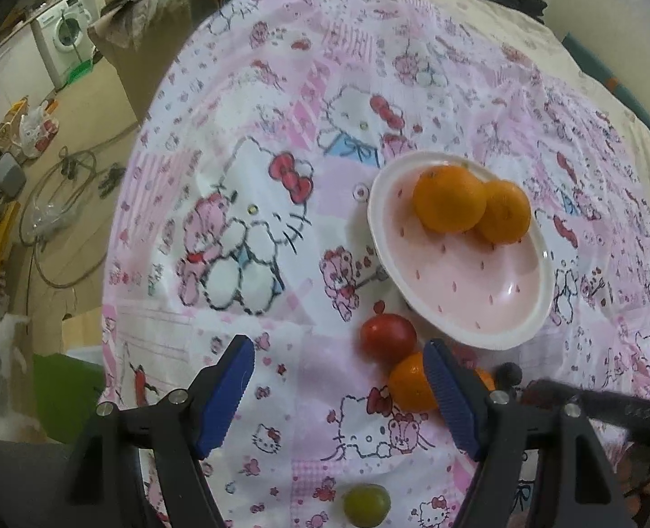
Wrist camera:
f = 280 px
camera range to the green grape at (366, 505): 11.9cm.
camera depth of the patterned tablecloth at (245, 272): 17.6cm.
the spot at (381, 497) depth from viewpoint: 12.4cm.
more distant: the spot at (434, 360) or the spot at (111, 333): The spot at (111, 333).
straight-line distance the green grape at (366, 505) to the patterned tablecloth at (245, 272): 16.9cm.
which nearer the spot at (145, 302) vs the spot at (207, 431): The spot at (207, 431).
